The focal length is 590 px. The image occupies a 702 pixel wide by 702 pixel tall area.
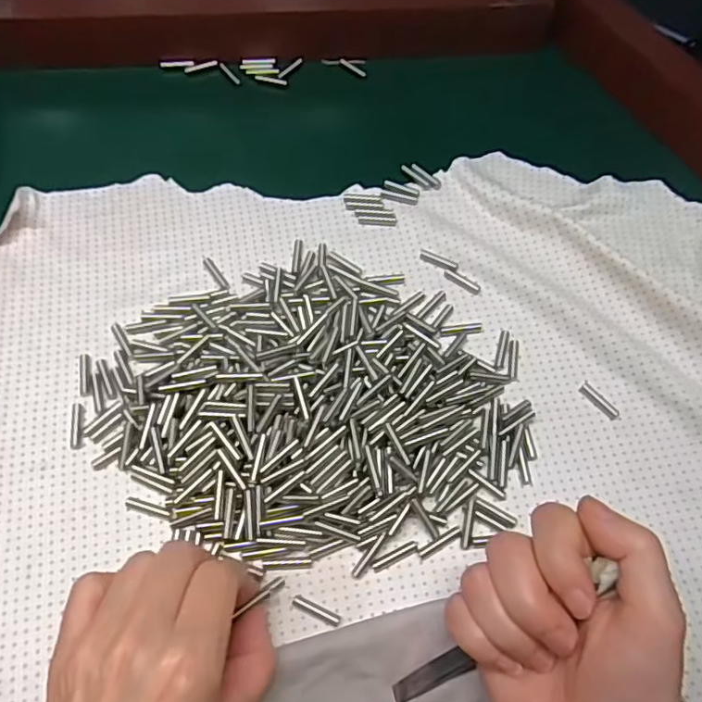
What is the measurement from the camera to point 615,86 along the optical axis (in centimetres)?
39.7

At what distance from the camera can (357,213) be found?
0.360 m

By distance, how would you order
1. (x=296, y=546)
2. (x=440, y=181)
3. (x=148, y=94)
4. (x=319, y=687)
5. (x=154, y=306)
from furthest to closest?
1. (x=148, y=94)
2. (x=440, y=181)
3. (x=154, y=306)
4. (x=296, y=546)
5. (x=319, y=687)

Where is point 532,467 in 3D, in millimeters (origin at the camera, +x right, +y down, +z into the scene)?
(91, 58, 290)

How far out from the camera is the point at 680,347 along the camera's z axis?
1.030ft

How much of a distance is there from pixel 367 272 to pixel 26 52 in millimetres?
282

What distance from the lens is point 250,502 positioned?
27.4cm

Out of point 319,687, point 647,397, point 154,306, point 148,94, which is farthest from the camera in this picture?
point 148,94

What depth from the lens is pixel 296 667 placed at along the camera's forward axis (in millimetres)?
251

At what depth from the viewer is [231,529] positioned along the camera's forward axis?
0.890 feet

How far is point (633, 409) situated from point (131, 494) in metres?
0.258

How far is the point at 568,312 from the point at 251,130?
388mm

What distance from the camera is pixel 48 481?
11.52 inches

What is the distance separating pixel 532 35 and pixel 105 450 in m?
0.381

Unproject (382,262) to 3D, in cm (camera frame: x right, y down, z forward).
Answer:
(1.9, -5.2, 34.6)

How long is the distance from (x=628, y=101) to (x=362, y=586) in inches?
13.92

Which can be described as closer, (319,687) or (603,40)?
(319,687)

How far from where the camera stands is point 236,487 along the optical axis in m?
0.275

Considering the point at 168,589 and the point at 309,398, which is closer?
the point at 168,589

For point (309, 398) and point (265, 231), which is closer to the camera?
point (309, 398)

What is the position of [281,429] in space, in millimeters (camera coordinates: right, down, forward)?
(-34, 38, 283)

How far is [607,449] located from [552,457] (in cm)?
2.9

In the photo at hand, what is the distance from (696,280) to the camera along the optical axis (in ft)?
1.095
